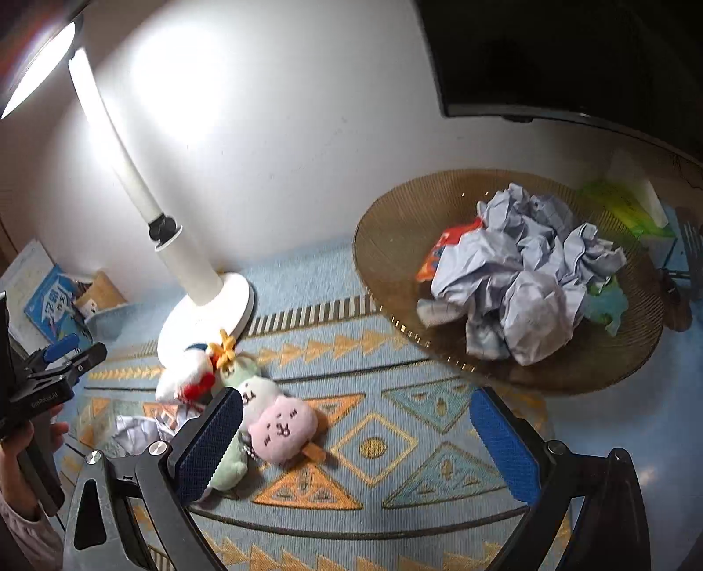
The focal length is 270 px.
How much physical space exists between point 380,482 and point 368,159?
0.312 meters

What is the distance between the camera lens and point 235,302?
307mm

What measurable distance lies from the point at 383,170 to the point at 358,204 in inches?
2.14

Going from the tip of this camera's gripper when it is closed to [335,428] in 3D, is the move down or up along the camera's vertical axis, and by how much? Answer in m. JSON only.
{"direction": "down", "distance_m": 0.053}

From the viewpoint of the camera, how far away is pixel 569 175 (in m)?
0.249

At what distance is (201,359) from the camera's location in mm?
194

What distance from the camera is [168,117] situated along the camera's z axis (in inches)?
8.26

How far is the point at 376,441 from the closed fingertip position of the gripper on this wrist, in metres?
0.078

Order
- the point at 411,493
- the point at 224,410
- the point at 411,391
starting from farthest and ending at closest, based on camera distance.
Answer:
the point at 411,391 → the point at 411,493 → the point at 224,410

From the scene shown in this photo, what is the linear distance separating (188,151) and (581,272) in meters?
0.431

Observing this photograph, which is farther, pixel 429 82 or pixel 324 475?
pixel 429 82

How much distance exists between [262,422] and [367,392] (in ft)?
0.277

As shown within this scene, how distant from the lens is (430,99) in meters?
0.217

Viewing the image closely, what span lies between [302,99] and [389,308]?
0.243m

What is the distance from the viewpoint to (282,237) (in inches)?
13.75

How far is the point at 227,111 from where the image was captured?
221 mm

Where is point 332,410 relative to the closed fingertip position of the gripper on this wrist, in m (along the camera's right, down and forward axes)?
(-0.018, 0.043, 0.075)

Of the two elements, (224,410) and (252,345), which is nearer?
(224,410)

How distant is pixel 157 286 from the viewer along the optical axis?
1.337 ft

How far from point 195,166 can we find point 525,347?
39.1 cm

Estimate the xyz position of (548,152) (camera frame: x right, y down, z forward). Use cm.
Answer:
(24.8, -20.3, 23.6)

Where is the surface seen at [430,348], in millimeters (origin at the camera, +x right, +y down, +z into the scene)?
(42, 21, 146)

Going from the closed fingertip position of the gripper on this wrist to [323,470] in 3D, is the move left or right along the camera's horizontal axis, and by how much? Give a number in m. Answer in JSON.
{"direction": "left", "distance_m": 0.024}

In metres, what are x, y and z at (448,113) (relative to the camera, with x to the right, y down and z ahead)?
(0.067, -0.140, 0.147)

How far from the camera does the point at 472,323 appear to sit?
177 millimetres

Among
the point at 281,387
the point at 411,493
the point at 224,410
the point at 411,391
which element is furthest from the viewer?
the point at 281,387
